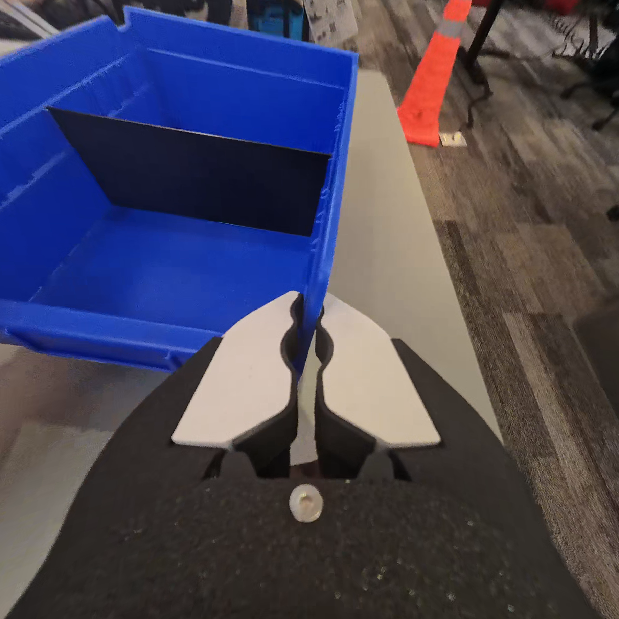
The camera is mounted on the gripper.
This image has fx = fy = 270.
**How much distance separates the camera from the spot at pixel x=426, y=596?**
About 39mm.

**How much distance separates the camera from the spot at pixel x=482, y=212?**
About 1353mm.

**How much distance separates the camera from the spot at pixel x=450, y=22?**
About 1250mm.

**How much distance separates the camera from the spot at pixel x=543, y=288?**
About 1146mm.

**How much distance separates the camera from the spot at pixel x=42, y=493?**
About 172mm.

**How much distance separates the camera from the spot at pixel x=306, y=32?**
About 1858mm.

